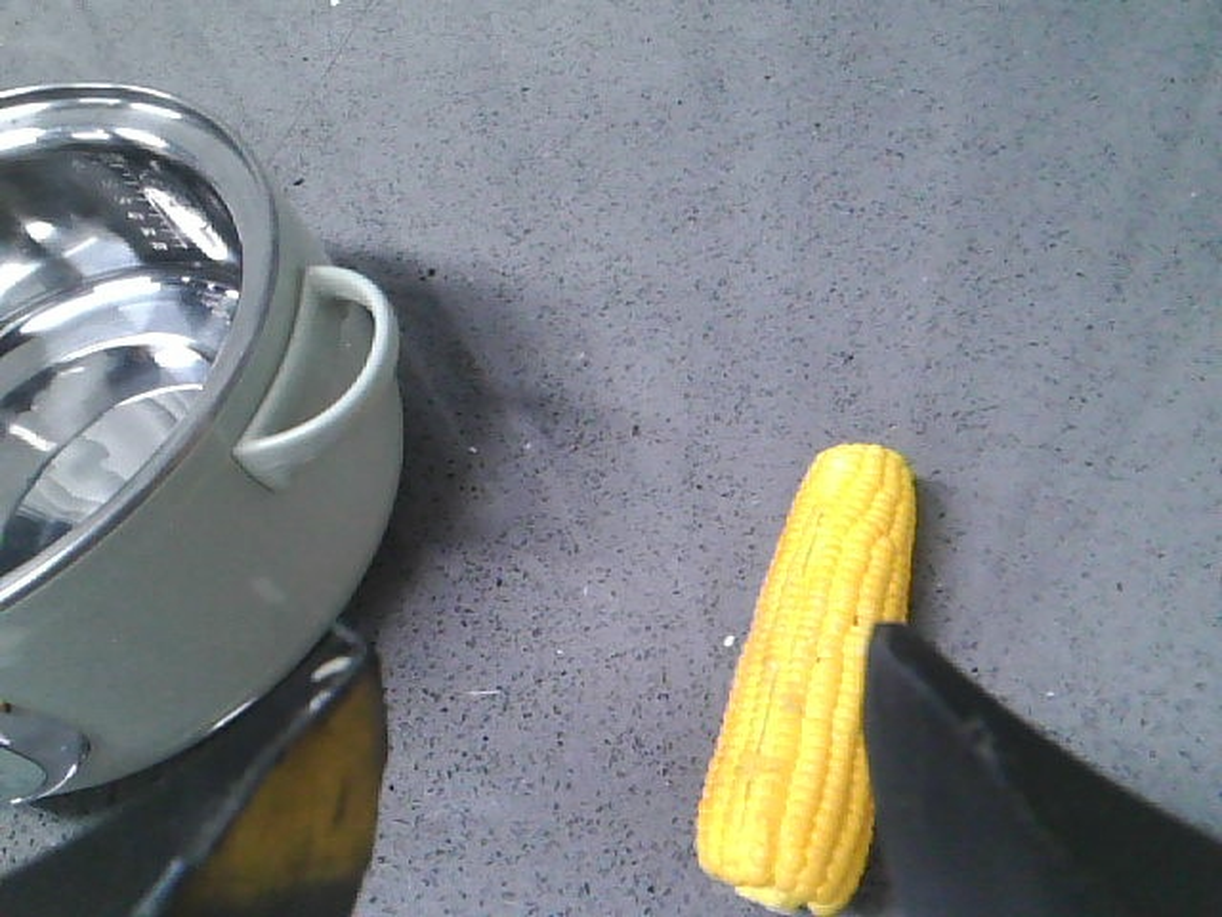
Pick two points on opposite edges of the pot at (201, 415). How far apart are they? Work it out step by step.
Actual size ≈ 22.4 cm
Edges: (200, 113), (200, 738)
Size in pixels = 738 - 113 = 625 px
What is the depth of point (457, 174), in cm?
51.5
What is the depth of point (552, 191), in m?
0.496
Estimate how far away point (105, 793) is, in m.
0.354
